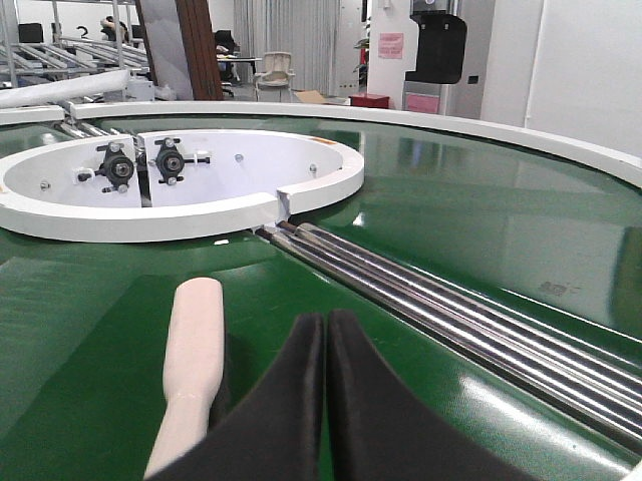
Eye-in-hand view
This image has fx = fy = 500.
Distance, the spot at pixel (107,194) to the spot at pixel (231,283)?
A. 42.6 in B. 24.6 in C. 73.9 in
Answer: B.
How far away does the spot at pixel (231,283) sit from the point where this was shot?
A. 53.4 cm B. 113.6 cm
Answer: A.
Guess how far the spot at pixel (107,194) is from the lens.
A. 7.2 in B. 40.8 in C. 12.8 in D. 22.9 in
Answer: B.
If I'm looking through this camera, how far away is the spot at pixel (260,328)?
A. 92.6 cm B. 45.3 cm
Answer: B.
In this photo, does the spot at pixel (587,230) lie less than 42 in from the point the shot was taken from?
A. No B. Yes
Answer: B.
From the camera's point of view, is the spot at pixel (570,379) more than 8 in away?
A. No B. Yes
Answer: B.
